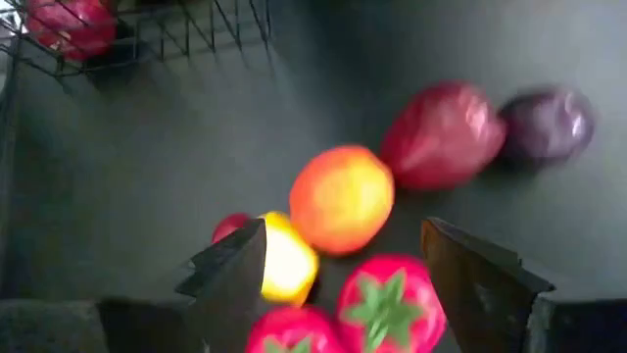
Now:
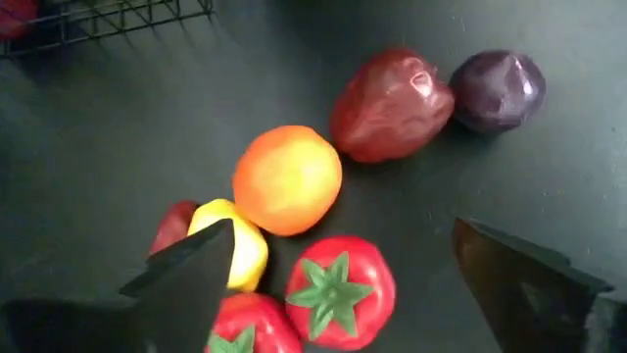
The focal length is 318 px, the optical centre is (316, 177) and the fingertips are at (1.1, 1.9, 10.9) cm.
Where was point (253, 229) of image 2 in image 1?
[306, 245]
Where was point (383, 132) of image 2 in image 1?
[435, 162]
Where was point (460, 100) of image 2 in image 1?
[510, 135]
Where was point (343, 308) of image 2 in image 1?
[398, 325]
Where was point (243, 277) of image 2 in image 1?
[293, 291]
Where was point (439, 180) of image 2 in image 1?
[484, 210]
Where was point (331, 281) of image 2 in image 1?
[386, 298]
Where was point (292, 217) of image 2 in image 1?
[345, 237]
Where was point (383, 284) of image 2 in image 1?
[435, 305]
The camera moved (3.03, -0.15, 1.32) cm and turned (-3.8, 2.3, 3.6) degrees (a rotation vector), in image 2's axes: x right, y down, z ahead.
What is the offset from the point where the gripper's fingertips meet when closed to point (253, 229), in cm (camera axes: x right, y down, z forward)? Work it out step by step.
In image 1: (306, 245)
Lens distortion: small
With the camera's turn undone = (306, 245) rotated by (3.8, -2.3, -3.6) degrees = (297, 224)
Disparity in x = 297 - 253 = 44 px
Pixels from centre = 297 - 316 = -19 px
Depth = (focal length × move right - pixels from centre × move ahead) / disparity = (318 × 3.03 - (-19) × 1.32) / 44 = (963.54 - (-25.08)) / 44 = 988.62 / 44 = 22.5 cm
Right of the camera = (x - centre x) × depth / focal length = (253 - 316) × 22.5 / 318 = -4.5 cm
Down from the camera = (y - centre y) × depth / focal length = (229 - 177) × 22.5 / 318 = 3.7 cm
Offset = (right, down, depth) - fingertips = (-4.5, 3.7, 22.5) - (1.1, 1.9, 10.9) = (-5.6, 1.8, 11.6) cm
Between the fingers? no
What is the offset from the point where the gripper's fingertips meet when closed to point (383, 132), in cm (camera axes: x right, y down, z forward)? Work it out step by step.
In image 1: (435, 162)
Lens distortion: small
With the camera's turn undone = (435, 162) rotated by (3.8, -2.3, -3.6) degrees = (420, 134)
Disparity in x = 420 - 383 = 37 px
Pixels from centre = 420 - 316 = 104 px
Depth = (focal length × move right - pixels from centre × move ahead) / disparity = (318 × 3.03 - 104 × 1.32) / 37 = (963.54 - 137.28) / 37 = 826.26 / 37 = 22.3 cm
Right of the camera = (x - centre x) × depth / focal length = (383 - 316) × 22.3 / 318 = 4.7 cm
Down from the camera = (y - centre y) × depth / focal length = (132 - 177) × 22.3 / 318 = -3.2 cm
Offset = (right, down, depth) - fingertips = (4.7, -3.2, 22.3) - (1.1, 1.9, 10.9) = (3.6, -5.1, 11.4) cm
Between the fingers? no
